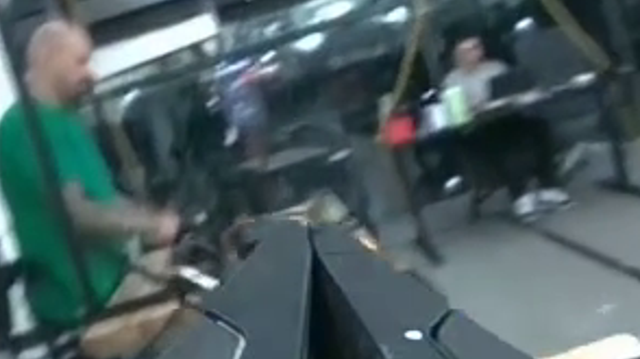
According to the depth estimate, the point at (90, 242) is 195 cm from the camera.
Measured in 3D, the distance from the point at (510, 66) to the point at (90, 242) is 303 cm.
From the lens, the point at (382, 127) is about 445 cm away.
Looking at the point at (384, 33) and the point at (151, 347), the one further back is the point at (384, 33).
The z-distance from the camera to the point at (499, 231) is 421 cm.
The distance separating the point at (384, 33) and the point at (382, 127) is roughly 61 cm.
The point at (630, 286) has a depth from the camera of 300 cm.
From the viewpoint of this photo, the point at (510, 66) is 426 cm away.
